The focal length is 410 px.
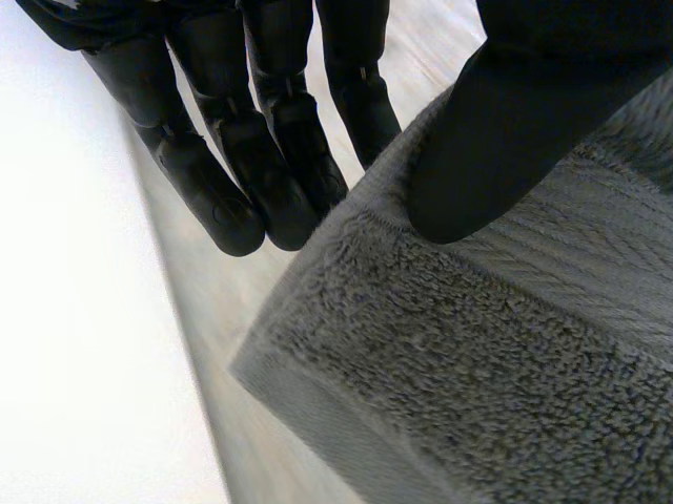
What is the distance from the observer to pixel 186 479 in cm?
52.4

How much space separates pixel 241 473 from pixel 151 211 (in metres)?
0.52

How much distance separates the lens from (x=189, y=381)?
2.033ft

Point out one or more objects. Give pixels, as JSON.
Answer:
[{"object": "grey towel", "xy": [472, 366]}]

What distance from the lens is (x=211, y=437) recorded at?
578 mm

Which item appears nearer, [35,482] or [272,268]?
[35,482]

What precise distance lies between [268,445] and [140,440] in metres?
0.16

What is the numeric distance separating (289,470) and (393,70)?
0.66m

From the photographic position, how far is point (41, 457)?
430 millimetres

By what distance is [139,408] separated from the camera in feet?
1.79

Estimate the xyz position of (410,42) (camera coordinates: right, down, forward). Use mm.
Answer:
(134, -391, 752)

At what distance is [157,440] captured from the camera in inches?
21.12

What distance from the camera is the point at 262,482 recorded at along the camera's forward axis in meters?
0.53

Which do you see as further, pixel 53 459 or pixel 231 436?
pixel 231 436

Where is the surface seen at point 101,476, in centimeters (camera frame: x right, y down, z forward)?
(-26.7, 25.0, 46.3)

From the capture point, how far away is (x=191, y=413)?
590 millimetres

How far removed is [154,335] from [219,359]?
113 mm
